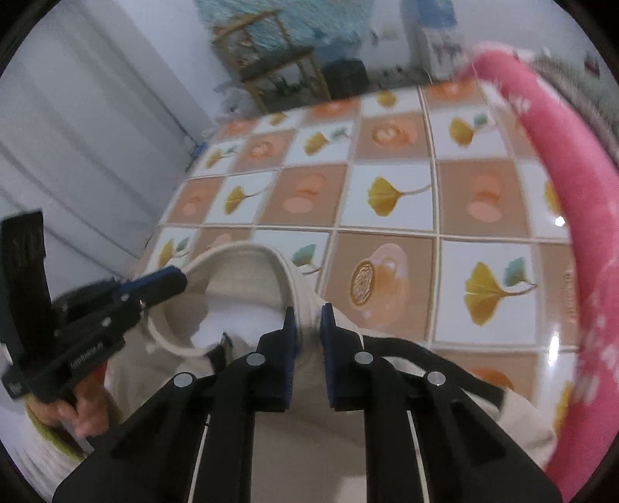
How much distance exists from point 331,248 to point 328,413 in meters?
0.14

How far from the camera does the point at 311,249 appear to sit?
229 millimetres

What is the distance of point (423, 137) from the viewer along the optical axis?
0.769ft

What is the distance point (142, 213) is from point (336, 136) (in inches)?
55.43

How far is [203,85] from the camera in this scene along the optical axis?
1.23 metres

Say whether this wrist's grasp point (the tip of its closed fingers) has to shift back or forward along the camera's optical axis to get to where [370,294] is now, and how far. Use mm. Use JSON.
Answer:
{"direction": "forward", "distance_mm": 59}

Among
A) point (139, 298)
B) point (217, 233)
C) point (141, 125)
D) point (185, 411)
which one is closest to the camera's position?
point (185, 411)

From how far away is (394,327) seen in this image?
169mm

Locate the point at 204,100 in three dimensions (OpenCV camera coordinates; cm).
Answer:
(-70.8, -107.1, 127.5)

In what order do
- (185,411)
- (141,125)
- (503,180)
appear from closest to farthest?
(185,411) < (503,180) < (141,125)

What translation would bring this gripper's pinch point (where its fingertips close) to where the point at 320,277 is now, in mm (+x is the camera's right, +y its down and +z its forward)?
(11, -17, 83)

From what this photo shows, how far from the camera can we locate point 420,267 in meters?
0.18

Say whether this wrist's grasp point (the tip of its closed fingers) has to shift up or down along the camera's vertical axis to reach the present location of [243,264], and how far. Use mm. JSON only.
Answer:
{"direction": "up", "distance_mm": 29}

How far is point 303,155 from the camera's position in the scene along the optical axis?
0.30m

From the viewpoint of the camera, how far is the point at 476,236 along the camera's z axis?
0.551ft

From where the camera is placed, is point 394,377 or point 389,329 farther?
point 389,329

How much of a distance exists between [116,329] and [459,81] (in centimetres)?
48.0

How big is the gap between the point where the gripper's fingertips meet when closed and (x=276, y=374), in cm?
5.5

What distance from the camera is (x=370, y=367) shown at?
7.6 centimetres

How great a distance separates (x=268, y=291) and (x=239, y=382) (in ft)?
0.33

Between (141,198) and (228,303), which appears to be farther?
(141,198)

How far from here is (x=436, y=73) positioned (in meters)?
1.00

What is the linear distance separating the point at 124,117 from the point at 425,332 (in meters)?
1.71

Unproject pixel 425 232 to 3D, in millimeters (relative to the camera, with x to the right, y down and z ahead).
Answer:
(104, -20, 192)

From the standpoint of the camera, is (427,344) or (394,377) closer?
(394,377)

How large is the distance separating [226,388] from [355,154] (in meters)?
0.27

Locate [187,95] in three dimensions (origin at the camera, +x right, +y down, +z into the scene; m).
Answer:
(-0.790, -1.059, 1.167)
